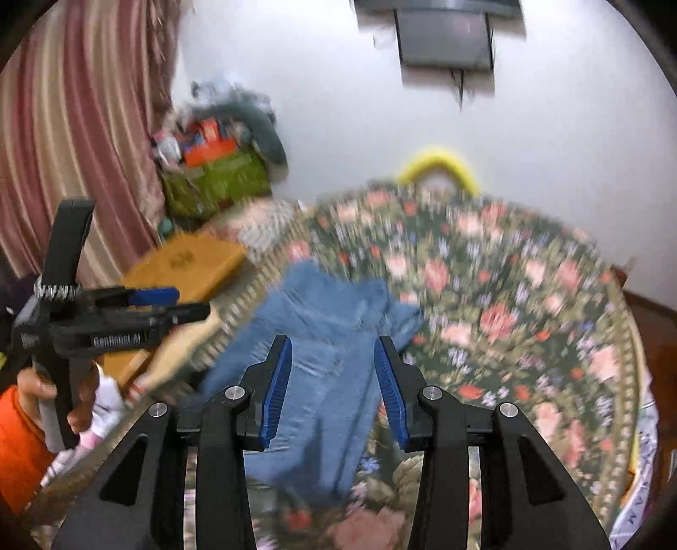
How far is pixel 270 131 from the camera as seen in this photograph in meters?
1.224

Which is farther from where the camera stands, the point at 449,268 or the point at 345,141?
the point at 345,141

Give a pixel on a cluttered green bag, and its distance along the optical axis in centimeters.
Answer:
(216, 178), 116.2 centimeters

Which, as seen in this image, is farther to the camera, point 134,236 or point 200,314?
point 134,236

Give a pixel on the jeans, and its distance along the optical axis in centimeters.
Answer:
(330, 360), 26.7 centimeters

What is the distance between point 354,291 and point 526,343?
251mm

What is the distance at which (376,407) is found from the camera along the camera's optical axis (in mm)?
210

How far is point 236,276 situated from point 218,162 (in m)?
0.854

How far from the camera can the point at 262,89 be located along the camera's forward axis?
45.72 inches

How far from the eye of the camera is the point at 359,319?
1.013 feet

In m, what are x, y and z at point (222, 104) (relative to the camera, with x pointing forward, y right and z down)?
(1.089, -0.591, -0.955)

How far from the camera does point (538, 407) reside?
7.14 inches

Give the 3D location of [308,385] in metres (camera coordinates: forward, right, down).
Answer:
(0.245, -0.023, 0.104)

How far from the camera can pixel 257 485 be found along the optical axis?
0.172m

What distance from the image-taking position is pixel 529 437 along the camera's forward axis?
0.049m

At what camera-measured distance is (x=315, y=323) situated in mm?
324

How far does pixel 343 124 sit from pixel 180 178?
37.30 inches

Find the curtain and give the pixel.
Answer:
[76,127]

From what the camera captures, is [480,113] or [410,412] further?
[480,113]

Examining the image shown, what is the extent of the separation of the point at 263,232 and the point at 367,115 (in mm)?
811
